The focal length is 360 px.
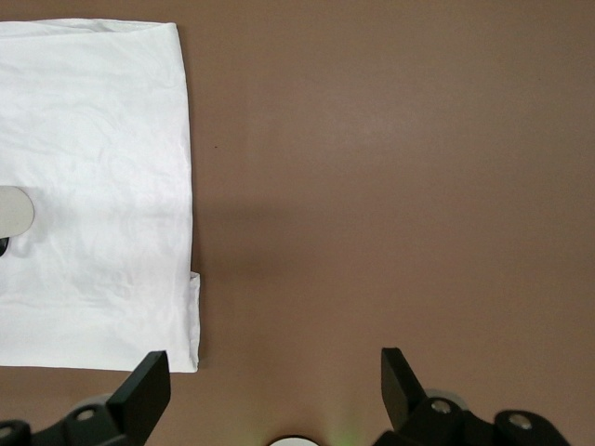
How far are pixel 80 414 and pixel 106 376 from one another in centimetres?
69.1

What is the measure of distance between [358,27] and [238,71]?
203 mm

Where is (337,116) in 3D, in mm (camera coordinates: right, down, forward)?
(62, -177, 589)

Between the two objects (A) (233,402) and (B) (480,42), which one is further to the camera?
(A) (233,402)

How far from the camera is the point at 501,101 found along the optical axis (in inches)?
22.72

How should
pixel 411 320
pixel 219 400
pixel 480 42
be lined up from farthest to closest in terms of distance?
1. pixel 219 400
2. pixel 411 320
3. pixel 480 42

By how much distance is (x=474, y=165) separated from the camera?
1.955 ft

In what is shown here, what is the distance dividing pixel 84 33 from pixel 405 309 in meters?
0.708

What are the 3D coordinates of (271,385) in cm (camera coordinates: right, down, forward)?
(-5.5, 30.4, 67.8)

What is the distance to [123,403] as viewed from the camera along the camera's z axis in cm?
11.3

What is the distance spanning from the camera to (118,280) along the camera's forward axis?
0.634 metres

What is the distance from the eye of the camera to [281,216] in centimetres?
62.1

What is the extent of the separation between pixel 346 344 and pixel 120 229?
0.451 m

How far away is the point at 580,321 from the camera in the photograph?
2.085 ft

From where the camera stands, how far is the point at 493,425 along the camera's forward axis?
10.1 centimetres

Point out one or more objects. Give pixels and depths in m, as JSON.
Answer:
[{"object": "cloth", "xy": [93, 166], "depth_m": 0.606}]

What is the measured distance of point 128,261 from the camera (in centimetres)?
63.0

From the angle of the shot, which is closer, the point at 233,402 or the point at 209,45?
the point at 209,45
